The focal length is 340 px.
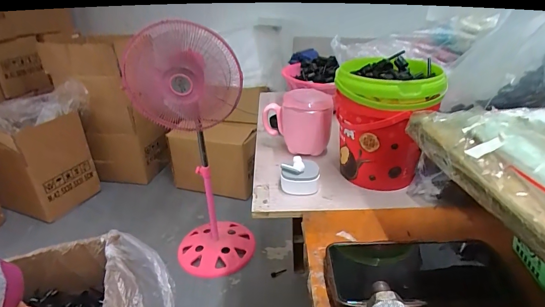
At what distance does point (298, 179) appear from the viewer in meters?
0.458

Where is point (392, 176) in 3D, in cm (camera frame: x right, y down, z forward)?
(16.0, 3.1, 45.5)

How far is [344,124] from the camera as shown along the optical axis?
0.454 m

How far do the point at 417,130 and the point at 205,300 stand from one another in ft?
3.457

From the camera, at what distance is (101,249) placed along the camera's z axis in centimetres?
79.0

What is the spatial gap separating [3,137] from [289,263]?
1349 mm

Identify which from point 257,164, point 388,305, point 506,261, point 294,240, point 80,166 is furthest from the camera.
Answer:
point 80,166

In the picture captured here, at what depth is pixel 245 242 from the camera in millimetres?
1345

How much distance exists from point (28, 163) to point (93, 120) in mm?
337

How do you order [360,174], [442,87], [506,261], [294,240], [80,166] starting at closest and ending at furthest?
[506,261] < [442,87] < [360,174] < [294,240] < [80,166]

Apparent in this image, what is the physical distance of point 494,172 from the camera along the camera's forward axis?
23.9cm

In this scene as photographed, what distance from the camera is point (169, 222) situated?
1.674 metres

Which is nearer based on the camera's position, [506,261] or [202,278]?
[506,261]

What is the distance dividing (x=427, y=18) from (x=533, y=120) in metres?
0.703

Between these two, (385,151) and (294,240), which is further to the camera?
(294,240)

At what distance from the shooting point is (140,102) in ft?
3.435

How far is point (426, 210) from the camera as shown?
0.419 m

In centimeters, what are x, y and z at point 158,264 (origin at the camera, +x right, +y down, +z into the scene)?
(-27.4, 26.6, 82.4)

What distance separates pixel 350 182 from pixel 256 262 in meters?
0.925

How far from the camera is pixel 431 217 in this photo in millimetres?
410

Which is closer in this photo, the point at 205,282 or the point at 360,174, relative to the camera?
the point at 360,174

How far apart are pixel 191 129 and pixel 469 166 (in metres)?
0.940

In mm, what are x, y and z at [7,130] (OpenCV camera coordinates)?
(-1294, -113, 1675)
